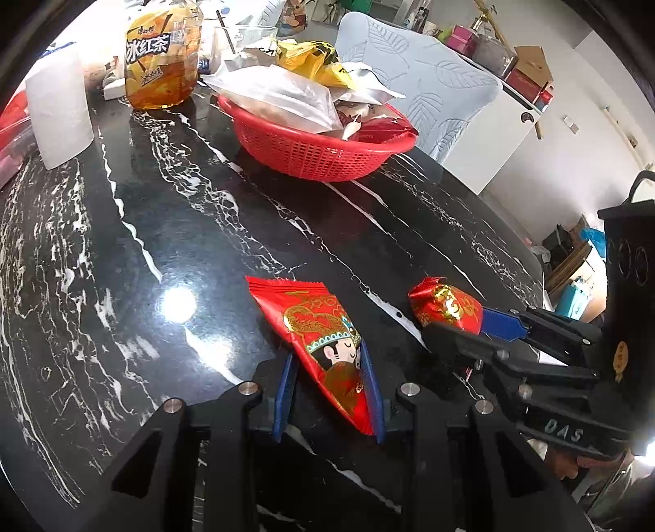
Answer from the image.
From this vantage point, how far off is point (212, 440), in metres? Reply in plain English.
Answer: In this image, the depth of point (212, 440) is roughly 0.053 meters.
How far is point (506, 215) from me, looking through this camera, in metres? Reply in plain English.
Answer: In this image, the depth of point (506, 215) is roughly 1.990 meters.
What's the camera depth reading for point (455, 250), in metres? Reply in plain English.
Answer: Point (455, 250) is at a depth of 0.210 meters.
